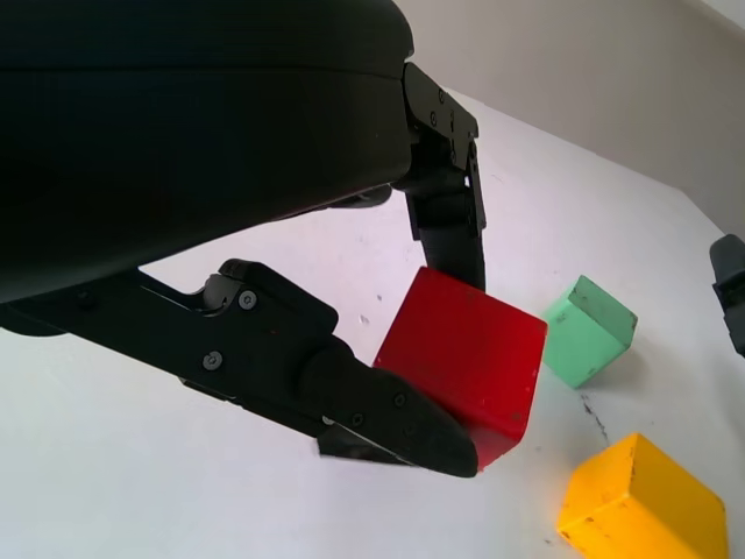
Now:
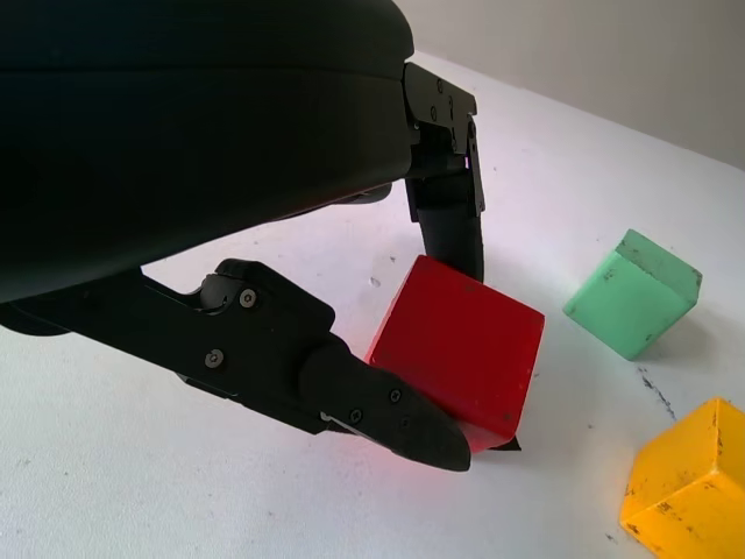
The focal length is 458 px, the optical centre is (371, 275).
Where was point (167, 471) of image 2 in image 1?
[201, 491]
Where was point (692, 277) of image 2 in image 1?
[629, 322]
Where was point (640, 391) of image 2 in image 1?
[581, 417]
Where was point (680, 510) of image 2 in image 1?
[600, 522]
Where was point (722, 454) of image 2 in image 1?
[633, 481]
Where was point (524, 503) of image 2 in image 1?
[482, 515]
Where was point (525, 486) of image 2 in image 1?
[483, 500]
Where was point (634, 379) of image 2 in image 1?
[577, 405]
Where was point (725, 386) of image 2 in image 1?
[651, 410]
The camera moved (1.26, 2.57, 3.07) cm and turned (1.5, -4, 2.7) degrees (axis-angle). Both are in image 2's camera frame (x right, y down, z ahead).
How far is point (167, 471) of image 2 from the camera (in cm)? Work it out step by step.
In image 1: (201, 491)
Lens distortion: small
With the camera's turn undone = (201, 491) rotated by (-1.5, 4, -2.7) degrees = (245, 508)
Parallax in x = 245 - 167 = 78 px
Pixels from centre = 245 - 371 = -126 px
Depth = (focal length * move right - pixels from centre * move ahead) / parallax = (458 * 1.26 - (-126) * 3.07) / 78 = (577.08 - (-386.82)) / 78 = 963.9 / 78 = 12.4 cm
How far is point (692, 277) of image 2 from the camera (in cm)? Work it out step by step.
In image 1: (629, 322)
Lens distortion: small
With the camera's turn undone = (629, 322) rotated by (-1.5, 4, -2.7) degrees = (676, 323)
Parallax in y = 323 - 277 = 46 px
Pixels from centre = 323 - 275 = 48 px
Depth = (focal length * move down - pixels from centre * move ahead) / parallax = (458 * 2.57 - 48 * 3.07) / 46 = (1177.06 - 147.36) / 46 = 1029.7 / 46 = 22.4 cm
